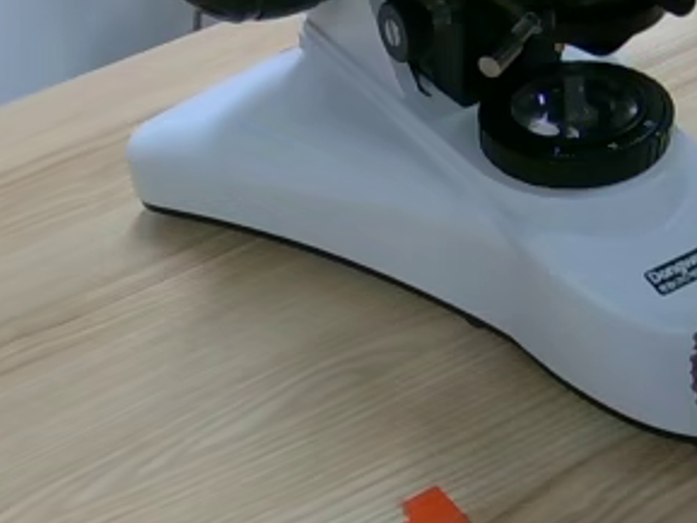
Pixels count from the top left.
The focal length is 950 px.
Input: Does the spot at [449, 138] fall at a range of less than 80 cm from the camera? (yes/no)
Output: Yes.
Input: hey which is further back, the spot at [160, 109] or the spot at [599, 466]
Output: spot at [160, 109]
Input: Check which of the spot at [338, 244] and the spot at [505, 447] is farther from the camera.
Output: spot at [338, 244]
